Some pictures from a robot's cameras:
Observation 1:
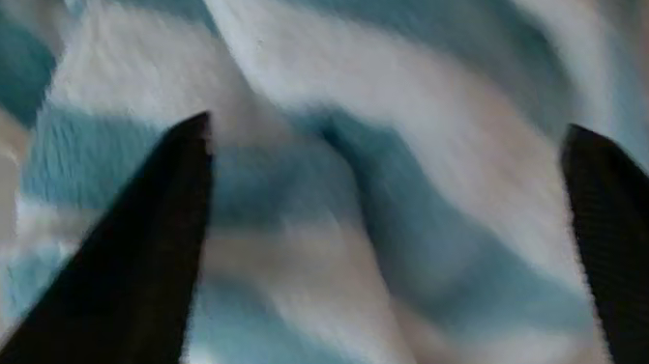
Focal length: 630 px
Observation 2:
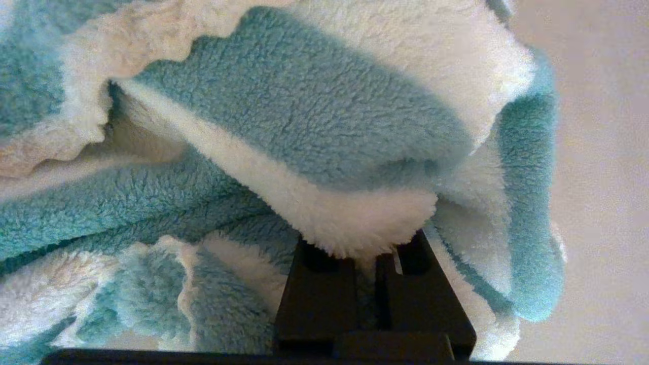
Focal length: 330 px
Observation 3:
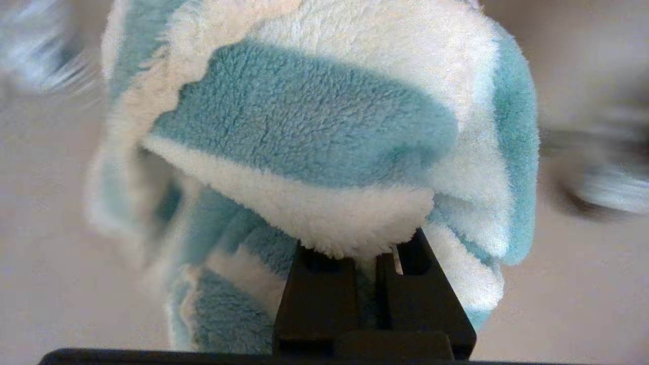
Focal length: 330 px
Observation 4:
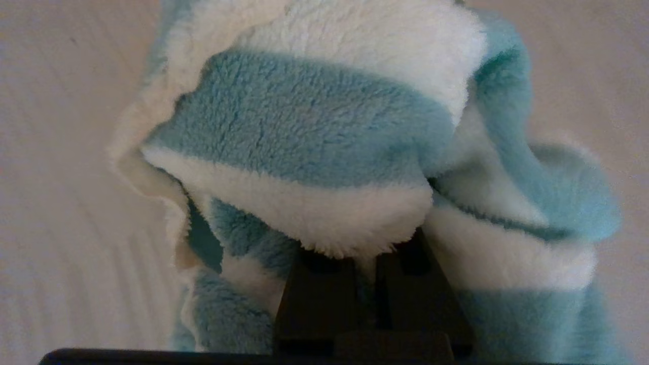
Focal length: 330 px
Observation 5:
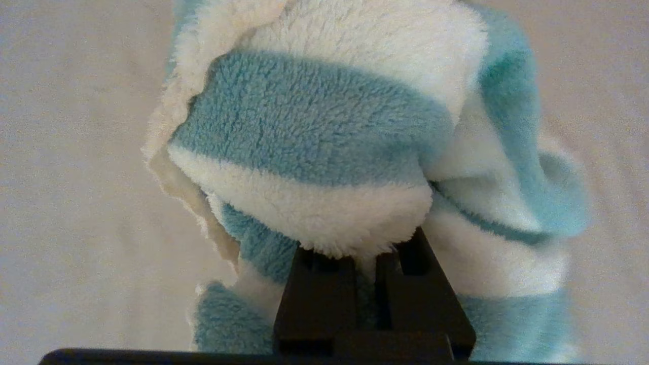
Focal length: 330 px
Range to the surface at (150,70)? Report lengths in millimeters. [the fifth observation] 224 millimeters
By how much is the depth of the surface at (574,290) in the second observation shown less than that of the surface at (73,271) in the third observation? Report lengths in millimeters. 90 millimeters
